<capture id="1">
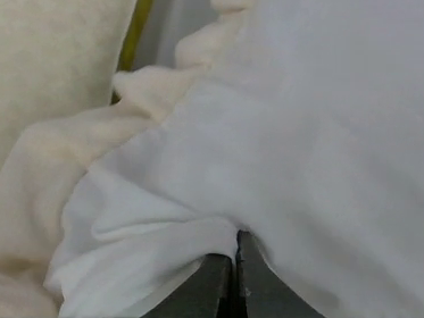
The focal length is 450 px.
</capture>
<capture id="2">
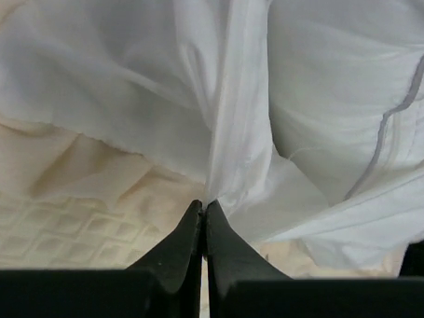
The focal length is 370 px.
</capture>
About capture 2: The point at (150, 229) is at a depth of 0.211m.
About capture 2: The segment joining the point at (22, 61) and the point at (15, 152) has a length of 0.043m.
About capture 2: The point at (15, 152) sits 0.173m from the camera.
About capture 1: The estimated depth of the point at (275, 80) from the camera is 0.198m.
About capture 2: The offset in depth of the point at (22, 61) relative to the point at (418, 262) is -0.309m.
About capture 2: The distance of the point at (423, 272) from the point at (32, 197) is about 0.476m.
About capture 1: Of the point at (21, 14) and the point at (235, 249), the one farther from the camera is the point at (21, 14).
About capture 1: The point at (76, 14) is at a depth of 0.294m.
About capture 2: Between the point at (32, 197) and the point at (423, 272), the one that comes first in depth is the point at (32, 197).
